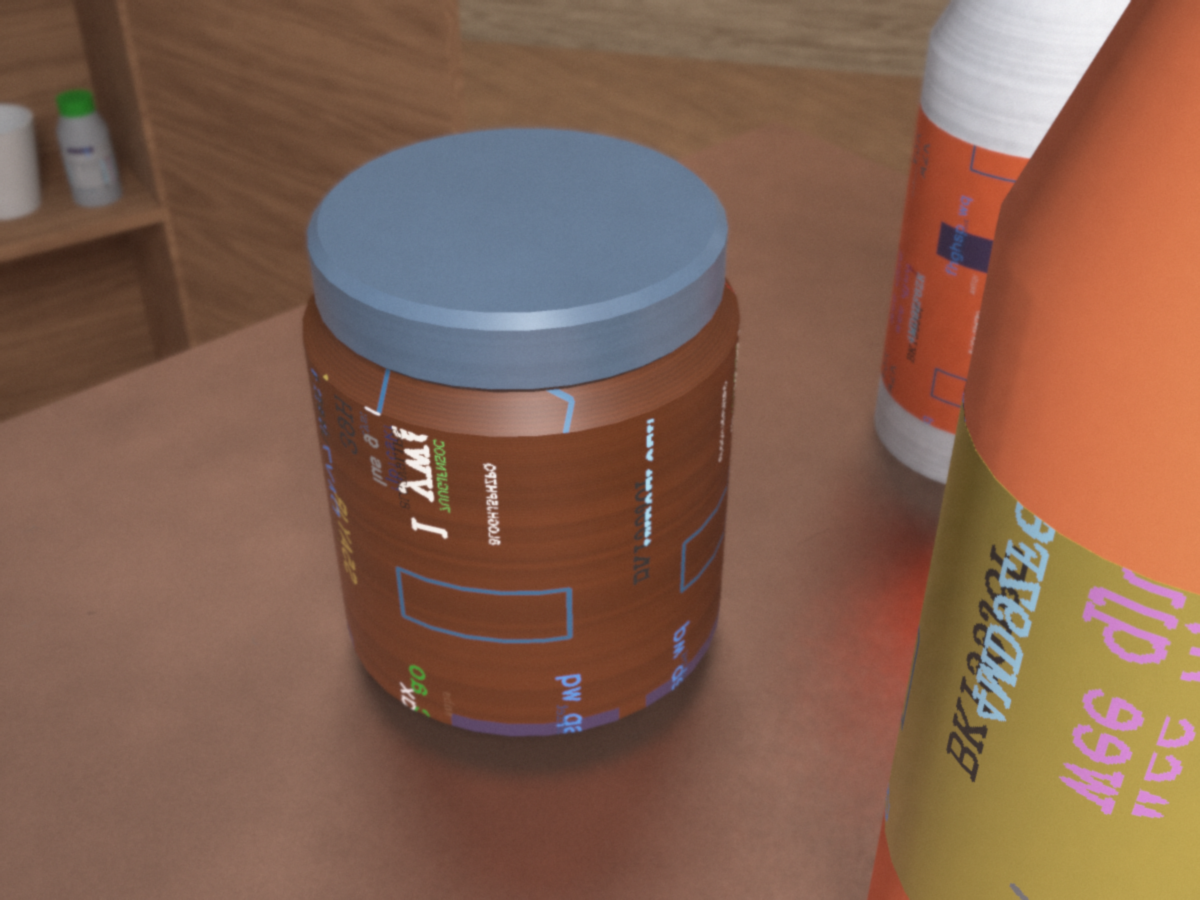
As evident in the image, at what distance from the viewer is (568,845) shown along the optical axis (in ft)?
0.819

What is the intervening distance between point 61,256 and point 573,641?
1.249 metres

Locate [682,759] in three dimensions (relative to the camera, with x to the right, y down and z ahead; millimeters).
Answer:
(16, 60, 266)

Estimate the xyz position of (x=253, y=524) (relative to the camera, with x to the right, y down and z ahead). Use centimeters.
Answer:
(-8.2, 1.8, 32.3)

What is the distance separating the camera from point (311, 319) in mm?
245

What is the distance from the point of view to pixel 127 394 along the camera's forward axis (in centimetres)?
36.6

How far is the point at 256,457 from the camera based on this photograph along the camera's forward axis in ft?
1.128

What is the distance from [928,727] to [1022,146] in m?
0.148

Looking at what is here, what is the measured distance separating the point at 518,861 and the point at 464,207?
0.386 ft

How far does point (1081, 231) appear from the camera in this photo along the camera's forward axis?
0.132 meters

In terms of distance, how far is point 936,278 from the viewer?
30.9 cm

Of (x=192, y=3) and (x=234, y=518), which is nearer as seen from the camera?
(x=234, y=518)

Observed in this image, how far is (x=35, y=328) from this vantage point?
1.381 m

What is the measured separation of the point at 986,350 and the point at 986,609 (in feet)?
0.100

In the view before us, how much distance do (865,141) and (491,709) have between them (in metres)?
2.530

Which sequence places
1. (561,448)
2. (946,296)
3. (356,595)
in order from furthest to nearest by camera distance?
(946,296)
(356,595)
(561,448)

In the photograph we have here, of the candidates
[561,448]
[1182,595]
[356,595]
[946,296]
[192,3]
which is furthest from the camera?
[192,3]

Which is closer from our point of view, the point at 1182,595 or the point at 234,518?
the point at 1182,595

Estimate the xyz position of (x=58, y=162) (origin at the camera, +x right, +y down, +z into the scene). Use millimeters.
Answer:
(-506, -269, 1278)

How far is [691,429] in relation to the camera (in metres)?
0.236

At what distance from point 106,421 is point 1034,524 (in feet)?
0.901

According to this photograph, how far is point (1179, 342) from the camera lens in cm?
12.4

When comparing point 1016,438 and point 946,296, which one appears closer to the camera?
point 1016,438
